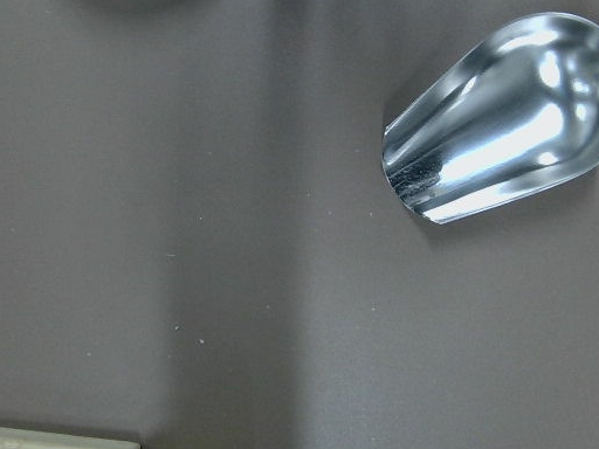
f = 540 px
What is the distance between the camera and the surface at [434, 250]?
Options: 0.175 m | 0.358 m
0.358 m
What is the depth value of the surface at [8, 28]?
Options: 1.422 m | 0.735 m | 0.380 m
0.380 m
If I'm looking through this camera, how far away is the surface at [235, 143]?
Options: 0.368 m | 0.231 m
0.368 m
So how far away from us is the surface at [218, 195] in this picture?
Options: 0.696 m | 0.370 m
0.370 m
Can you tell how far the surface at [326, 366] is from the camera?
Options: 0.366 m | 0.061 m | 0.111 m | 0.202 m
0.366 m
